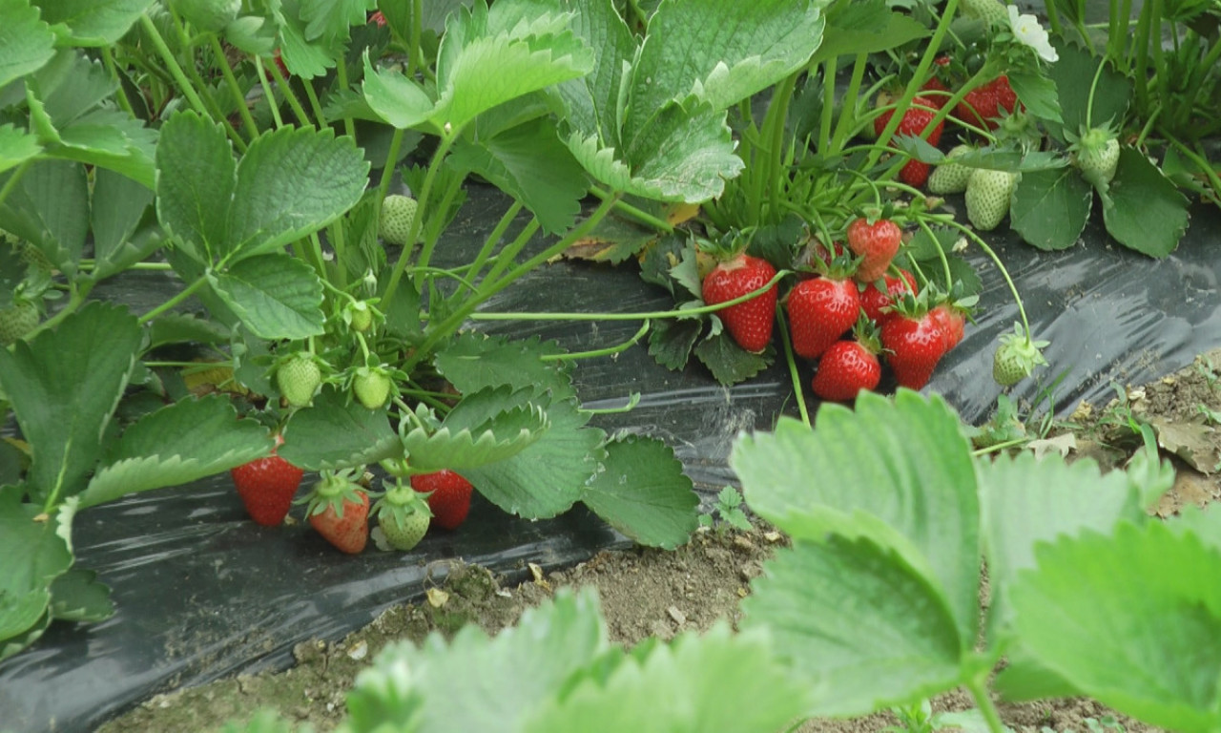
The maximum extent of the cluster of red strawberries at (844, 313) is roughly 114 millimeters.
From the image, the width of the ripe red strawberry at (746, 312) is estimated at 31 millimeters.
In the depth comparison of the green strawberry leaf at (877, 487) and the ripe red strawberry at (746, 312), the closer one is the green strawberry leaf.
